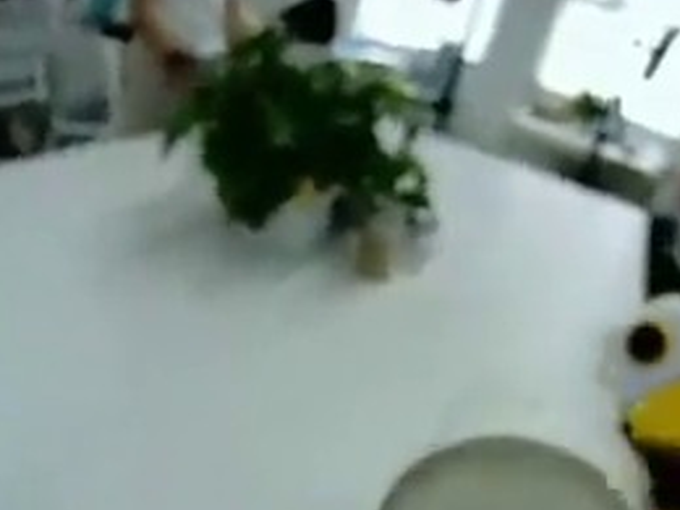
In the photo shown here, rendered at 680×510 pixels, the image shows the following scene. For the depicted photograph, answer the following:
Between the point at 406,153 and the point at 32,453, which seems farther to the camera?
the point at 406,153

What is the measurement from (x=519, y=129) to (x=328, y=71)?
3.058 metres

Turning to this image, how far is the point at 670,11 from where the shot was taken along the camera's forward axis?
4037mm

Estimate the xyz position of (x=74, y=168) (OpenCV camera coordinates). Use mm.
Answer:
(-553, -177, 1038)

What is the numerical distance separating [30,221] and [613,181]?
10.021 feet

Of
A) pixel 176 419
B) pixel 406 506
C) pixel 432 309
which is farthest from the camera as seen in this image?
pixel 432 309

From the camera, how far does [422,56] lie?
4.879m

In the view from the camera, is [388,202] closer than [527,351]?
No

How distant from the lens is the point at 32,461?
411 millimetres

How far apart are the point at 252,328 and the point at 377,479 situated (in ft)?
0.850

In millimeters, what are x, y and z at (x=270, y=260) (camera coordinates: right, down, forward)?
(-105, 7, 835)

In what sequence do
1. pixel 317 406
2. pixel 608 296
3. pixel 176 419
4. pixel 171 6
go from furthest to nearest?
pixel 171 6, pixel 608 296, pixel 317 406, pixel 176 419

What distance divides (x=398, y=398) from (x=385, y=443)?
0.250 feet

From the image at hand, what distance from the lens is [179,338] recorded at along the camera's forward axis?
617 mm

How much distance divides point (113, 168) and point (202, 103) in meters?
0.392

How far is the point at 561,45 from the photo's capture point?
460.3 centimetres

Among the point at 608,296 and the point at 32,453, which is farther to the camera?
the point at 608,296

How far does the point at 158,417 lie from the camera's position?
0.498 m

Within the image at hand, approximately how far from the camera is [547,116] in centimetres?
369.1

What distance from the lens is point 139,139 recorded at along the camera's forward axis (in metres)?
1.280

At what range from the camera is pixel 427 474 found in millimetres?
100

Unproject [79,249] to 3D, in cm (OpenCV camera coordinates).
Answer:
(-38.8, -1.4, 75.5)

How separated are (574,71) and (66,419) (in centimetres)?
508.3
